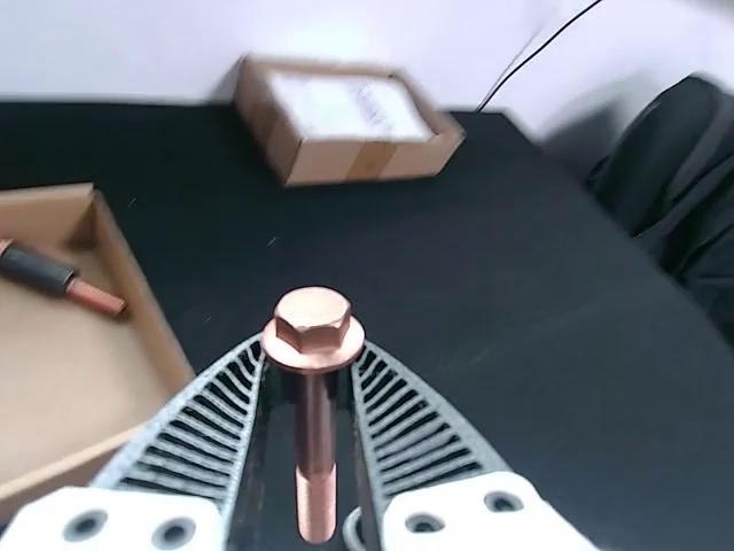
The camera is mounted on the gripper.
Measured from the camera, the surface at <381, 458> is 3.5 in away.
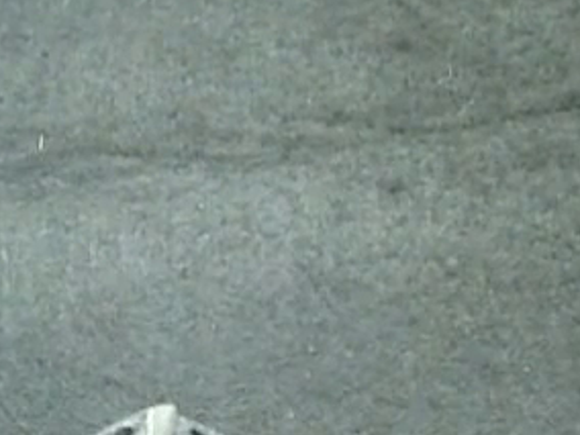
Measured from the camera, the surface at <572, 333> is 7.7 in away.
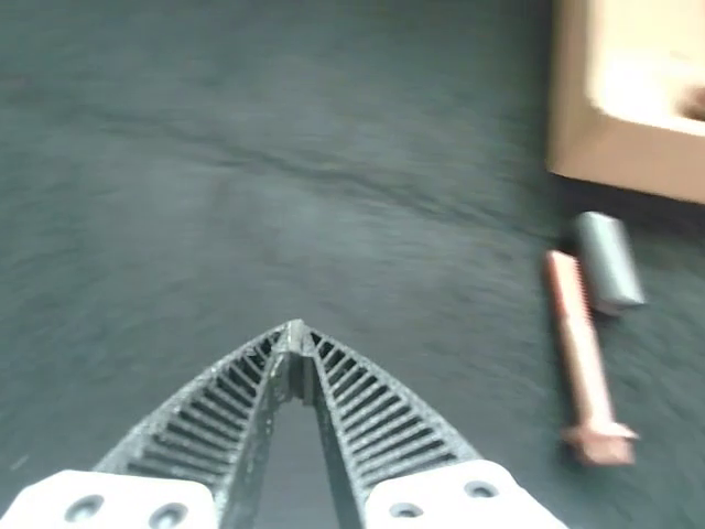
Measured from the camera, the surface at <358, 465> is 3.3 in away.
